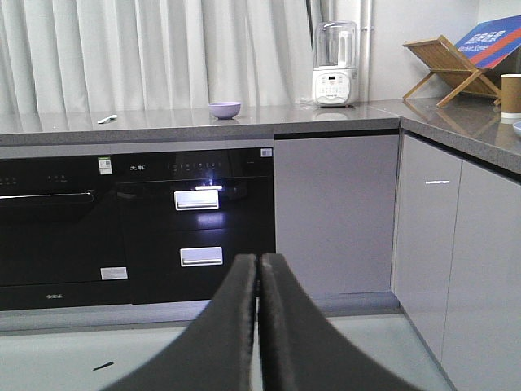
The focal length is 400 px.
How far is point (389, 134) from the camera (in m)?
1.47
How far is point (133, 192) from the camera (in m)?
1.45
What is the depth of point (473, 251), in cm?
102.6
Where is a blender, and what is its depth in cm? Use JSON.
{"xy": [335, 37], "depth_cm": 181.1}
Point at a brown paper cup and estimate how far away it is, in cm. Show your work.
Pixel: (510, 81)
Opposite edges: (510, 74), (510, 117)
Apparent size = 117 - 74 = 43 px
Physical size ≈ 13.2 cm
Depth = focal length * physical size / apparent size = 400 * 13.2 / 43 = 122.8 cm
